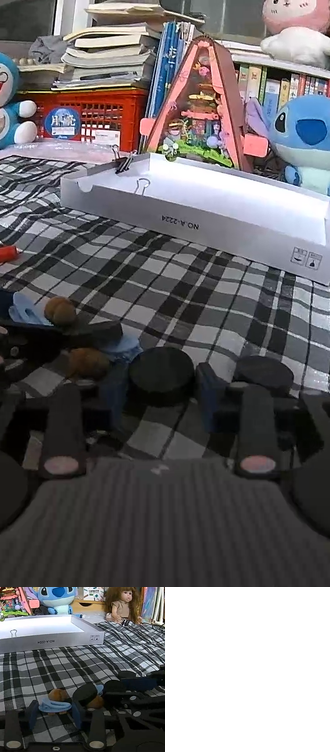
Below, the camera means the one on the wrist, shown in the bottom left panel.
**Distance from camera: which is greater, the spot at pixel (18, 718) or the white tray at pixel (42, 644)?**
white tray at pixel (42, 644)

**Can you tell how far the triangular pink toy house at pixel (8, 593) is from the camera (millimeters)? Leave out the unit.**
399

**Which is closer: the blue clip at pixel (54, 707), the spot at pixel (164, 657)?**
blue clip at pixel (54, 707)

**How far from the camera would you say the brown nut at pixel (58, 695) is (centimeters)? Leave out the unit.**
17.5

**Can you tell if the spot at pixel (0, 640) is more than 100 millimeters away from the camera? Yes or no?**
Yes.

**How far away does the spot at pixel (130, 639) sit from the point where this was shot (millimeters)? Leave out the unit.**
449

